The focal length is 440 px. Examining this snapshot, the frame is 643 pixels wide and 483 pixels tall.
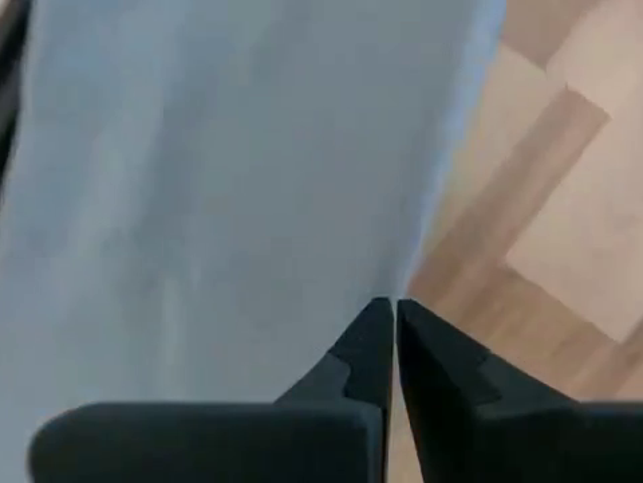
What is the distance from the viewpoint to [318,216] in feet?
0.427

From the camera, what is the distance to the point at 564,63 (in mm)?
115

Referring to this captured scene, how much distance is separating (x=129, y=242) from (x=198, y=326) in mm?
35

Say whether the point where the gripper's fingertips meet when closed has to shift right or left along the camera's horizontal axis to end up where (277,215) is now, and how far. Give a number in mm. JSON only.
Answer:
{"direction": "left", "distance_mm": 33}

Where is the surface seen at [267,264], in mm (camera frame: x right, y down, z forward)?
(-16, 7, 134)

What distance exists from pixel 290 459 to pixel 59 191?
142 millimetres

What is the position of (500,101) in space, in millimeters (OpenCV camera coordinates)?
(51, -40, 119)

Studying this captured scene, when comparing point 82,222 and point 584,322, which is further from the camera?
point 82,222

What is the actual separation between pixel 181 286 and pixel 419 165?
0.083 meters

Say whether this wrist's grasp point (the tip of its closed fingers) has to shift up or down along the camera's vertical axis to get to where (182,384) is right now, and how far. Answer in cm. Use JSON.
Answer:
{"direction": "down", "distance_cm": 2.5}

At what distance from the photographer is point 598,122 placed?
11.4 cm

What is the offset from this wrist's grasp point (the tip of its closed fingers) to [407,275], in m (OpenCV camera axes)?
(0.006, -0.010, 0.018)

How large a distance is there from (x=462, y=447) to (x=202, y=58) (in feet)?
0.419

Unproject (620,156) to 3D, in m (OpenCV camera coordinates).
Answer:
(0.084, -0.024, 0.114)

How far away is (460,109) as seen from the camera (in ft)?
0.400

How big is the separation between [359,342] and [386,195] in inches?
2.37

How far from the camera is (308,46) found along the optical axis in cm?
12.9

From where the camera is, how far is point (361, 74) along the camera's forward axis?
127 mm

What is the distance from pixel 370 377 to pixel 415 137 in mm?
82

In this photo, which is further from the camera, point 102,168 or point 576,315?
point 102,168

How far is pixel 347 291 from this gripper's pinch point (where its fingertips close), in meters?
0.024

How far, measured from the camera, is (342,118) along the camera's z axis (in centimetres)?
12.9

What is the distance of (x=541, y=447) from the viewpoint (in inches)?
1.54

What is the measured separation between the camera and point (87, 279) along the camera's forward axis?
0.146 metres
